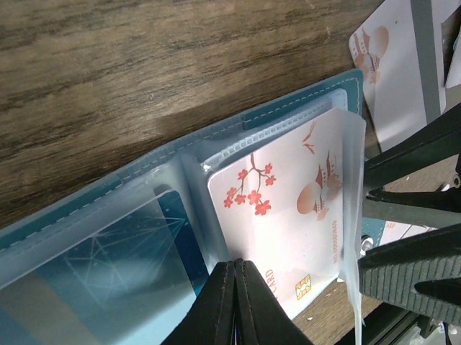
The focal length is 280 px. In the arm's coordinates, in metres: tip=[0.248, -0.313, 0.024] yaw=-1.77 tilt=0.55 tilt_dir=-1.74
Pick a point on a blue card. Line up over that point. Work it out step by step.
Blue card: pixel (173, 244)
Spot straight below the gripper: (211, 249)
Gap right in the image: about -0.017 m
Gap up in the image: about 0.015 m
Image right, in the arm's axes = (cos(yaw), sin(yaw)) = (cos(-1.77), sin(-1.77)) = (-0.198, -0.980)
Image up, in the arm's axes = (-sin(yaw), cos(yaw)) = (0.980, -0.198)
Move = gap right * image right + gap up * image up = -0.017 * (-0.198, -0.980) + 0.015 * (0.980, -0.198) = (0.018, 0.014) m
Goal = tip + move = (0.248, -0.313) + (0.018, 0.014) = (0.266, -0.299) m
Distance to move = sqrt(0.018^2 + 0.014^2) = 0.023 m
Lined up before the move (within 0.02 m)? 0.023 >= 0.02, so no
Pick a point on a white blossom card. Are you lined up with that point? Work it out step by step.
White blossom card: pixel (289, 215)
Spot straight below the gripper: (211, 249)
Gap right in the image: about 0.019 m
Gap up in the image: about 0.019 m
Image right, in the arm's axes = (cos(yaw), sin(yaw)) = (cos(-1.77), sin(-1.77)) = (-0.198, -0.980)
Image up, in the arm's axes = (-sin(yaw), cos(yaw)) = (0.980, -0.198)
Move = gap right * image right + gap up * image up = 0.019 * (-0.198, -0.980) + 0.019 * (0.980, -0.198) = (0.015, -0.022) m
Goal = tip + move = (0.248, -0.313) + (0.015, -0.022) = (0.263, -0.335) m
Distance to move = sqrt(0.015^2 + (-0.022)^2) = 0.027 m
Lined up (within 0.02 m)? 0.027 >= 0.02, so no
